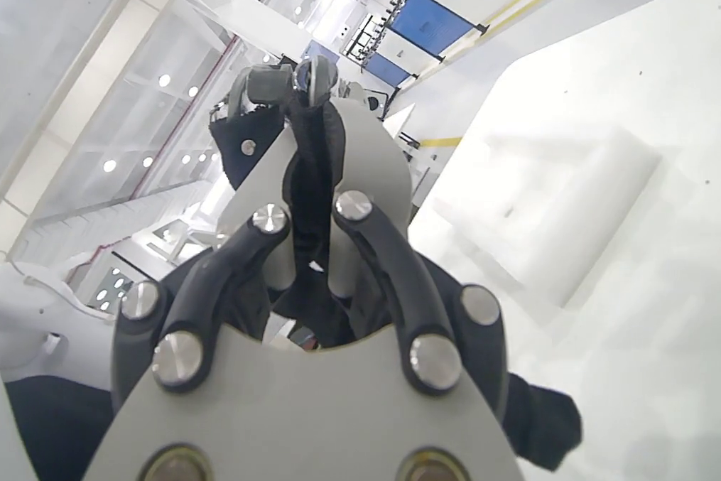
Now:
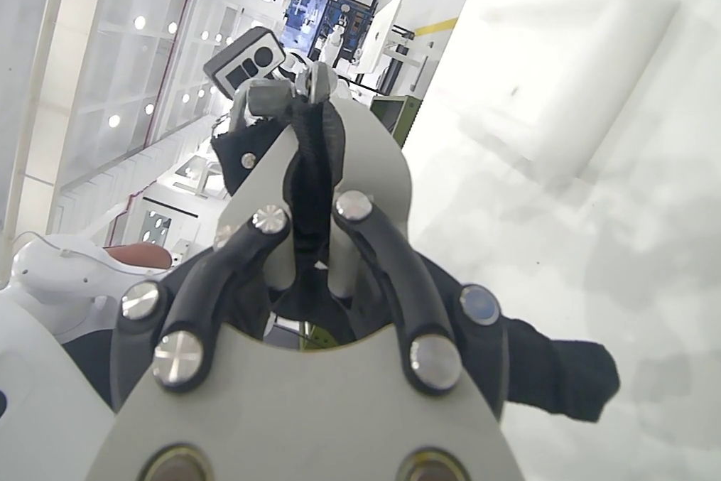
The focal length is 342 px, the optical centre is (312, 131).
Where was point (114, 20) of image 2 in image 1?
[141, 73]
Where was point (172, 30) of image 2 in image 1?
[192, 93]
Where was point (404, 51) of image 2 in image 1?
[407, 158]
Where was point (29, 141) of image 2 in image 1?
[21, 165]
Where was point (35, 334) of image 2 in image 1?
out of view
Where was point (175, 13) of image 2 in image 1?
[199, 79]
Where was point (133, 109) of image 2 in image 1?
[131, 158]
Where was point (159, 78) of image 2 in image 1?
[166, 135]
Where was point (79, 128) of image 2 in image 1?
[74, 164]
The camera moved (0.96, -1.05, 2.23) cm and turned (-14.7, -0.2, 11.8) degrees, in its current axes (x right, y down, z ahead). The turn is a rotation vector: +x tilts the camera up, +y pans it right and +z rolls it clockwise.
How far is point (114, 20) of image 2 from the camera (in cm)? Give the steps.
Match in image 1: (141, 73)
Lens distortion: small
Corrected for the turn = (141, 73) rotated by (14.7, 0.2, -11.8) degrees = (113, 17)
Shift in y = 17 - 20 = -3 px, too small to triangulate
Depth ~ 458.6 cm
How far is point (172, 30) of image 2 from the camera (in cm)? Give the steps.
Match in image 1: (192, 93)
Lens distortion: small
Corrected for the turn = (192, 93) rotated by (14.7, 0.2, -11.8) degrees = (172, 28)
Shift in y = 28 - 30 = -2 px, too small to triangulate
Depth ~ 597.0 cm
